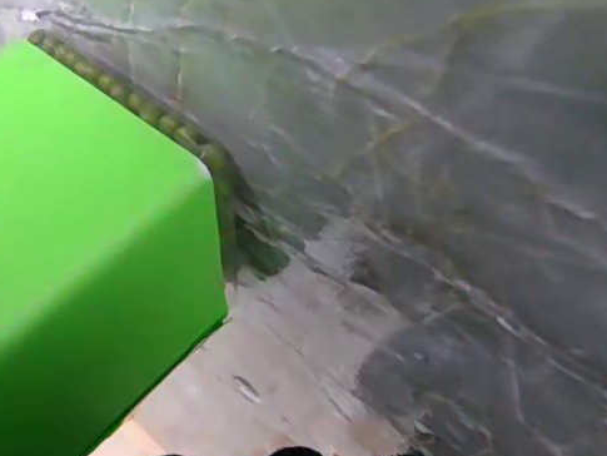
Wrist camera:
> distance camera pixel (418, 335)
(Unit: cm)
12.4 centimeters.
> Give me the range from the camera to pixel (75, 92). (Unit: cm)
12.7 centimeters.
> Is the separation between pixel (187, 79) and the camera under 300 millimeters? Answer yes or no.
Yes.
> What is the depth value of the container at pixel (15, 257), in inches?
4.0 inches.
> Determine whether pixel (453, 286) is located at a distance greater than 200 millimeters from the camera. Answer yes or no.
No.
